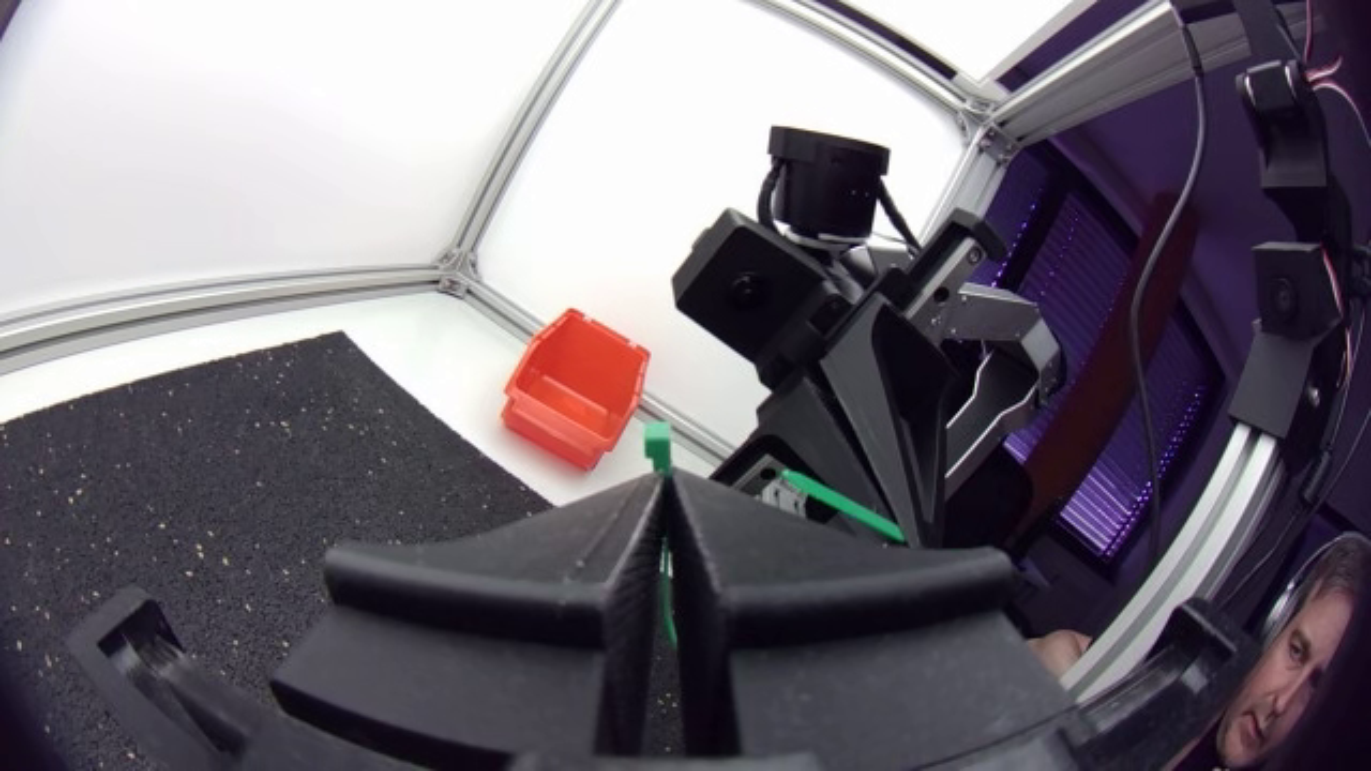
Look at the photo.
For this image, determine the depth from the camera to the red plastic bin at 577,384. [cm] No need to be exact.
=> 75 centimeters.
